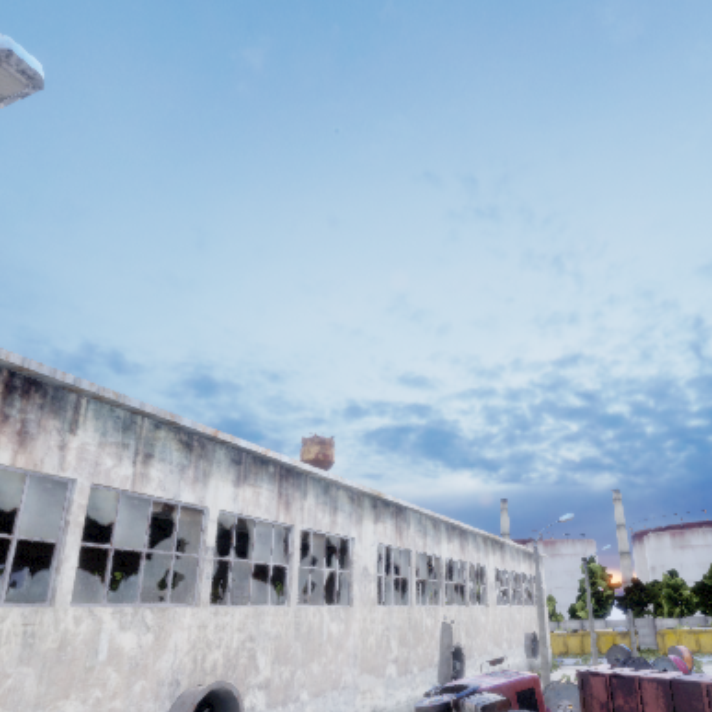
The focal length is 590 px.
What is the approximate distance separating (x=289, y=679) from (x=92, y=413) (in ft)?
34.3

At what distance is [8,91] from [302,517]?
16439mm

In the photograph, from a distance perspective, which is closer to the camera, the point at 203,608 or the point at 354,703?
the point at 203,608

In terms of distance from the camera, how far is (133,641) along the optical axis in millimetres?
14085

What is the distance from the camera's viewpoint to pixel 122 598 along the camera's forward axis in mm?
35687

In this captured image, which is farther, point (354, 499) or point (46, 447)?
point (354, 499)

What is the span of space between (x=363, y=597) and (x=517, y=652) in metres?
24.3

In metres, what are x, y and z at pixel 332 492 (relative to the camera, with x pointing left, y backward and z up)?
(0.74, -22.74, -5.42)

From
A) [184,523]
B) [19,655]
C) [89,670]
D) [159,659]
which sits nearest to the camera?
[19,655]

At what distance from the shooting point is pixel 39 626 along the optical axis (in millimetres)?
12429

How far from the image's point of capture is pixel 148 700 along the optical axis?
14.1 m

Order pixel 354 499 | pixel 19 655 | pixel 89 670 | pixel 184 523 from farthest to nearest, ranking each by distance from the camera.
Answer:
pixel 354 499, pixel 184 523, pixel 89 670, pixel 19 655

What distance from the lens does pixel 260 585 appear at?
136 ft

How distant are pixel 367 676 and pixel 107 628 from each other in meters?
12.3

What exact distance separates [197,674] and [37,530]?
20831 millimetres

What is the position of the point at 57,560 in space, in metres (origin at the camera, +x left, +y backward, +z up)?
(6.10, -13.22, -4.43)

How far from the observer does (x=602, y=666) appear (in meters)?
17.7

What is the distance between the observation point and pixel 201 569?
53.9ft

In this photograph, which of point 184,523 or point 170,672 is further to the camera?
point 184,523

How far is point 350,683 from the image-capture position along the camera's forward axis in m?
21.2

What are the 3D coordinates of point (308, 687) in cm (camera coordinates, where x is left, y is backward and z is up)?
(147, -1908, -1110)

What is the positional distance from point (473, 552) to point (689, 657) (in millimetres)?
21084

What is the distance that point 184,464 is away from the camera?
54.6ft
